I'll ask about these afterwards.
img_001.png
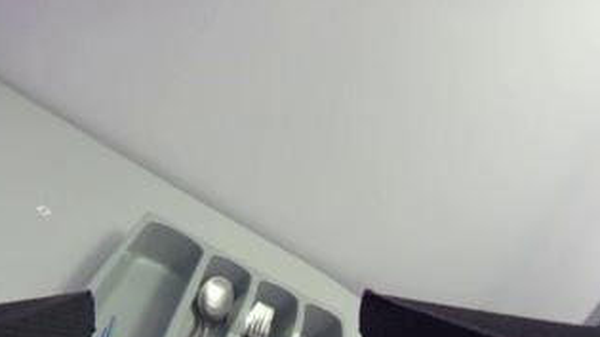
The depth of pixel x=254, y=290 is 48.1 cm.
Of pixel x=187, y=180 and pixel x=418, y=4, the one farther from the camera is pixel x=187, y=180.
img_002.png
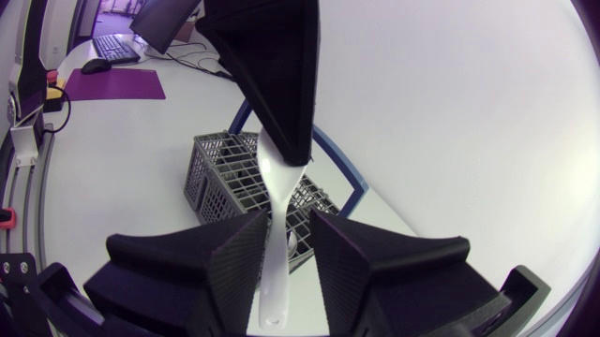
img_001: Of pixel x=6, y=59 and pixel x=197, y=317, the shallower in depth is pixel x=197, y=317.
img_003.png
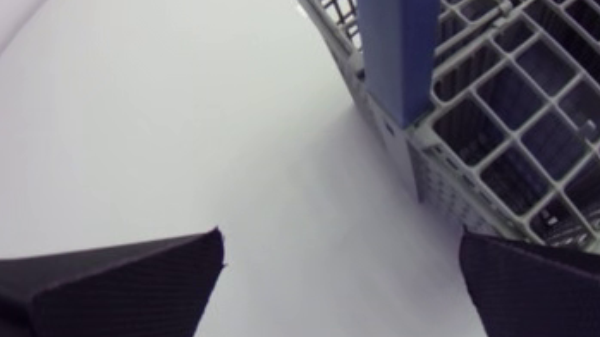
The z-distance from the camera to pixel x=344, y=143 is 24.4 cm.
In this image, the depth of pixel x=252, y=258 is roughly 24.1 cm.
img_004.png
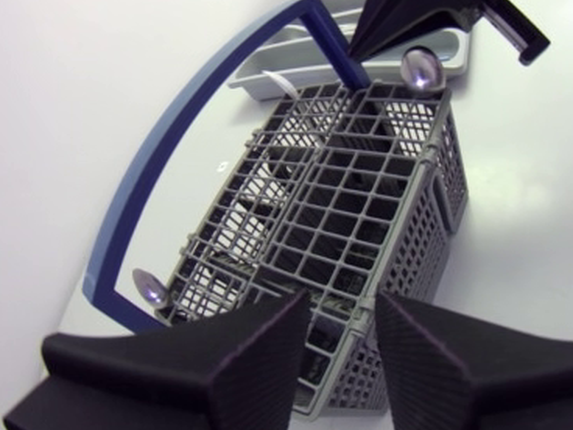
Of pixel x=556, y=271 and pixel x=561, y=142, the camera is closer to pixel x=556, y=271.
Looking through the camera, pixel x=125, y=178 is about 14.0 cm away.
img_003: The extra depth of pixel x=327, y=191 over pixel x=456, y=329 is 4.7 cm.
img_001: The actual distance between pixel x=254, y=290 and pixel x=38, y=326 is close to 42.8 cm.
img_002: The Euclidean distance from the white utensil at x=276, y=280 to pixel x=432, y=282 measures 8.6 cm.
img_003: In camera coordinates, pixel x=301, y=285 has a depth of 22.6 cm.
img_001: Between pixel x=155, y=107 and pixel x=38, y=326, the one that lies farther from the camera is pixel x=155, y=107.
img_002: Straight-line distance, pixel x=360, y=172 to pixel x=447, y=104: 40.7 cm.
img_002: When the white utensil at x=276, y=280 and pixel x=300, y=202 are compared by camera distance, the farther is pixel x=300, y=202.
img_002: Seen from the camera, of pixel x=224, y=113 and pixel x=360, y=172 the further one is pixel x=360, y=172.
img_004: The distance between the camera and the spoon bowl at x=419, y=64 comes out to 18.9 cm.
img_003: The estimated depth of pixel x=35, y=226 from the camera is 32.0 cm.
